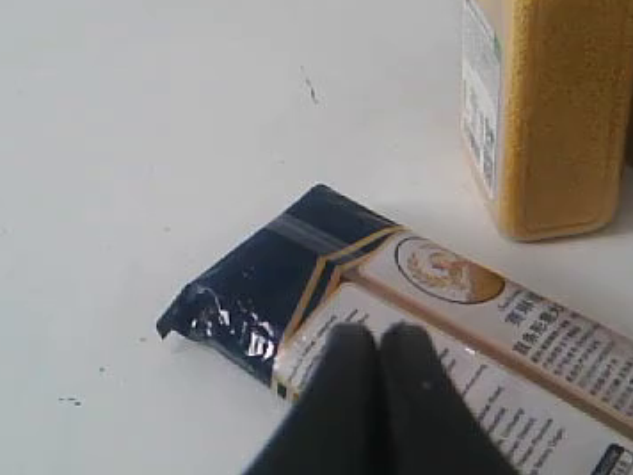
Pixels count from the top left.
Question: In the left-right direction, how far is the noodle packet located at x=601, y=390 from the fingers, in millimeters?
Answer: 73 millimeters right.

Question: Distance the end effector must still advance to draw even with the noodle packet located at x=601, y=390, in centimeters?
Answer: 13.4 centimeters.

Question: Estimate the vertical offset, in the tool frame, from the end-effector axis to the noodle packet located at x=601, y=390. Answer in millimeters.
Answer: 96 millimeters down.

